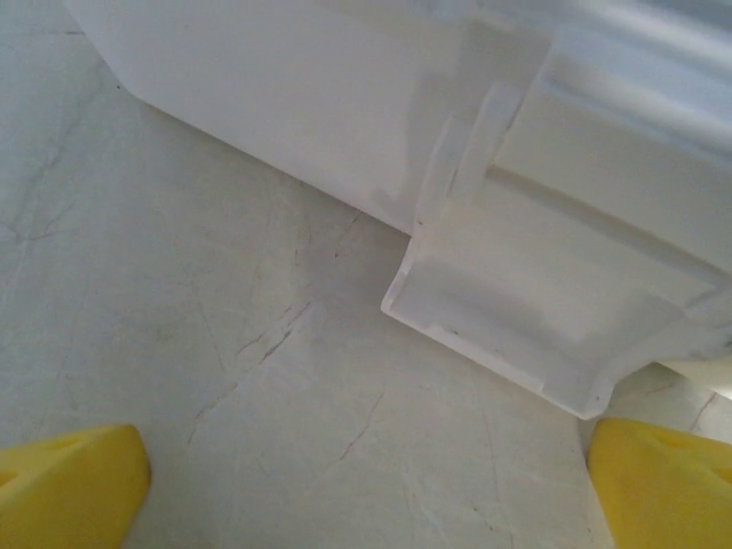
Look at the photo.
* **front-most of the tool kit case at (320, 92), point (142, 97):** The tool kit case at (320, 92)
* **measured depth of point (612, 487):** 8.5 centimetres
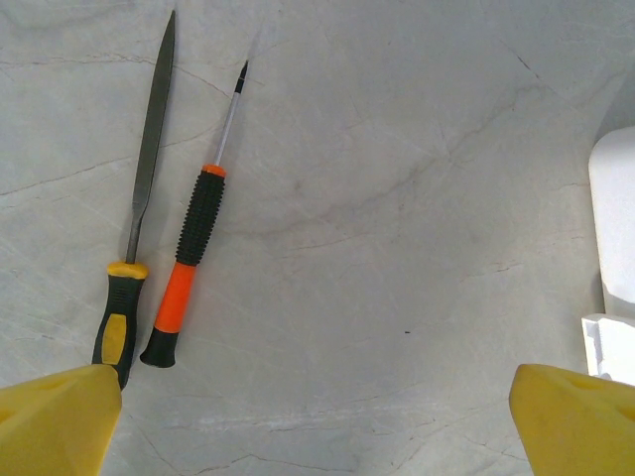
* **front-most of point (362, 277), the orange-and-black screwdriver at (193, 239):** The orange-and-black screwdriver at (193, 239)
* **measured depth of point (217, 337):** 19.3 centimetres
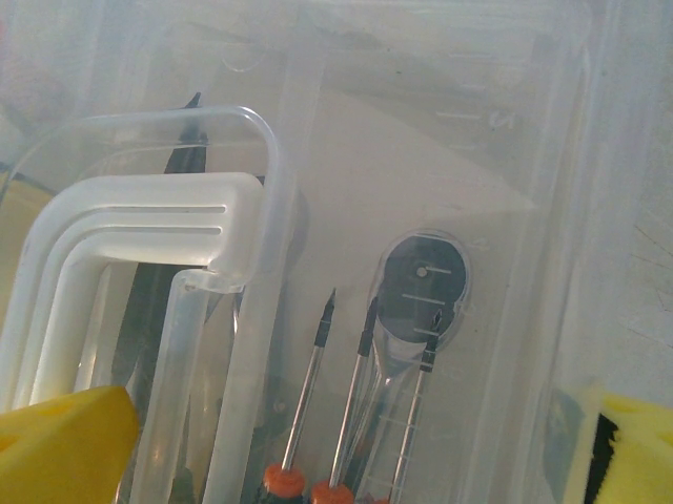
* **measured depth of the chrome ratchet at (421, 285):** 18.6 centimetres
